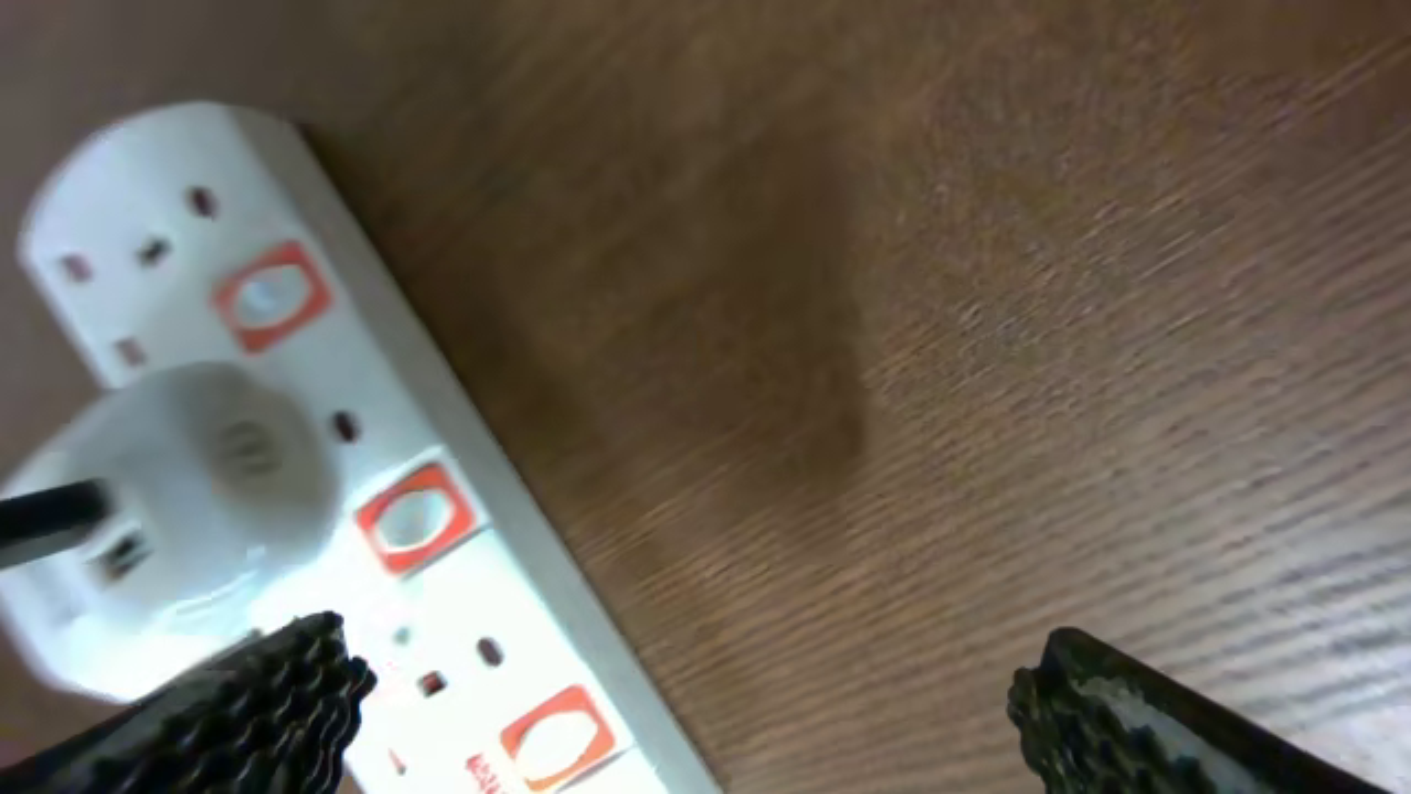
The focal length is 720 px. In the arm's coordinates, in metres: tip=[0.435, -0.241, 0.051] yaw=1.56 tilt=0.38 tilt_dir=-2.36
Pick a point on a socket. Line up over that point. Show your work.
Socket: pixel (475, 607)
Where the gripper would land: (775, 519)
Error right in the picture ≈ -0.057 m
Error up in the picture ≈ -0.017 m
Picture right, in the arm's axes = (cos(yaw), sin(yaw)) = (cos(1.56), sin(1.56)) = (0.011, 1.000)
Picture up, in the arm's axes = (-sin(yaw), cos(yaw)) = (-1.000, 0.011)
Move = error right * picture right + error up * picture up = -0.057 * (0.011, 1.000) + (-0.017) * (-1.000, 0.011) = (0.016, -0.057) m
Target = tip + move = (0.435, -0.241) + (0.016, -0.057) = (0.451, -0.298) m
Distance to move = sqrt(0.016^2 + (-0.057)^2) = 0.059 m
Lined up to begin with (within 0.02 m)? 0.059 >= 0.02, so no
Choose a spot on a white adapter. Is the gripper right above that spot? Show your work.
White adapter: pixel (166, 519)
Where the gripper would land: (775, 519)
Error right in the picture ≈ -0.092 m
Error up in the picture ≈ 0.010 m
Picture right, in the arm's axes = (cos(yaw), sin(yaw)) = (cos(1.56), sin(1.56)) = (0.011, 1.000)
Picture up, in the arm's axes = (-sin(yaw), cos(yaw)) = (-1.000, 0.011)
Move = error right * picture right + error up * picture up = -0.092 * (0.011, 1.000) + 0.010 * (-1.000, 0.011) = (-0.011, -0.092) m
Target = tip + move = (0.435, -0.241) + (-0.011, -0.092) = (0.424, -0.333) m
Distance to move = sqrt((-0.011)^2 + (-0.092)^2) = 0.093 m
Lined up (within 0.02 m)? 0.093 >= 0.02, so no
